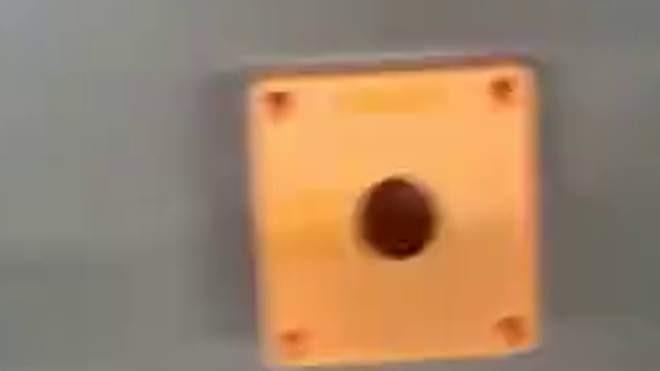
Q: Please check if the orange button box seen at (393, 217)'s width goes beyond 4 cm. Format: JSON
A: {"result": true}
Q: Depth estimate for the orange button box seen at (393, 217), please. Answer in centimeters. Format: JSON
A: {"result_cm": 26.5}
